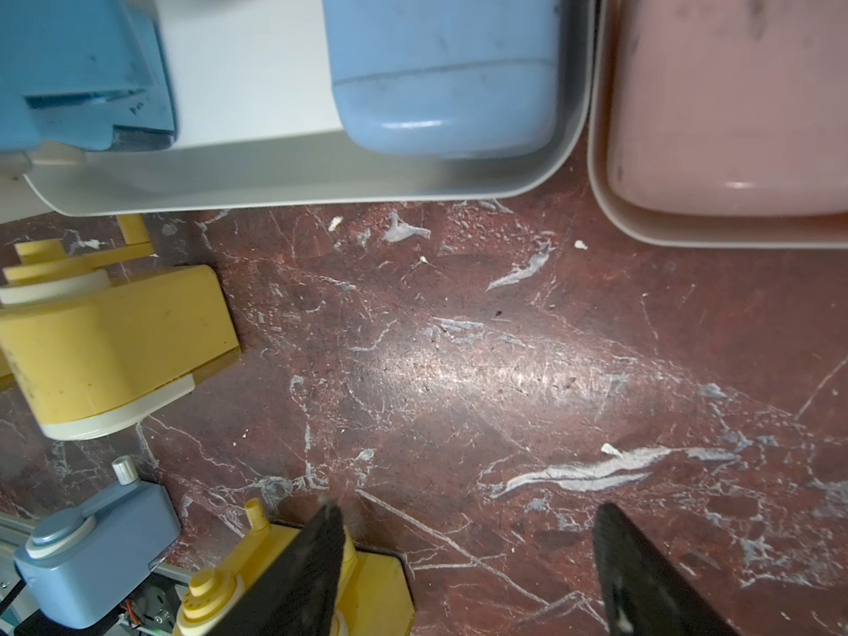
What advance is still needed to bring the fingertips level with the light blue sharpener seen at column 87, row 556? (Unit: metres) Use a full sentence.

In the gripper's forward direction, the gap from the tips to the light blue sharpener seen at column 87, row 556 measures 0.099 metres.

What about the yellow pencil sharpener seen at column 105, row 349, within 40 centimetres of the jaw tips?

Yes.

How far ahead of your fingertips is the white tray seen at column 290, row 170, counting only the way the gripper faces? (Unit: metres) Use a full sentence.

Counting only the direction the gripper points, the white tray seen at column 290, row 170 is ahead of the jaw tips by 0.116 metres.

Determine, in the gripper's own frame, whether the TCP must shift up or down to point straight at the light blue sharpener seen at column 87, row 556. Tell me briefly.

It's down in the gripper's frame.

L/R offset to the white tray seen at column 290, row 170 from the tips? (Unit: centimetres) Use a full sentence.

The left/right gap between the gripper fingers and the white tray seen at column 290, row 170 measures 8.4 centimetres to the left.

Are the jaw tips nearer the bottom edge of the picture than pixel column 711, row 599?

No.

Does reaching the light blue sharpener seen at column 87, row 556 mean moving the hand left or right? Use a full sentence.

Measured against the claw, the light blue sharpener seen at column 87, row 556 lies left.

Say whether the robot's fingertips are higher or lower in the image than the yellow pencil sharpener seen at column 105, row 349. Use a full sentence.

In the image, the robot's fingertips appear lower than the yellow pencil sharpener seen at column 105, row 349.

